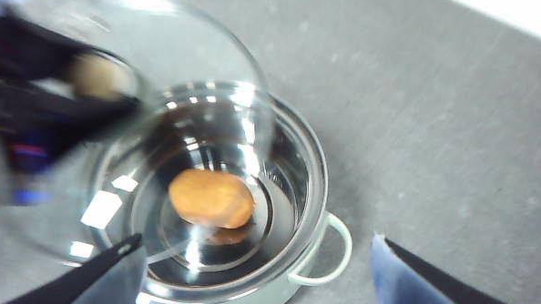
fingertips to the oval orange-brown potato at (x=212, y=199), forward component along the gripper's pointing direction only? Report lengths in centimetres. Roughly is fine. 26 centimetres
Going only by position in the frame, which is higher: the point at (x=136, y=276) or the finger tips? the finger tips
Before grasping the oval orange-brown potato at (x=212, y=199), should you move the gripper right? no
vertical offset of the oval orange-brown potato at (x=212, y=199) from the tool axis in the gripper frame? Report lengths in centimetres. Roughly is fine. 11 centimetres down
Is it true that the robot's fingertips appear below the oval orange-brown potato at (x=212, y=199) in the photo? yes
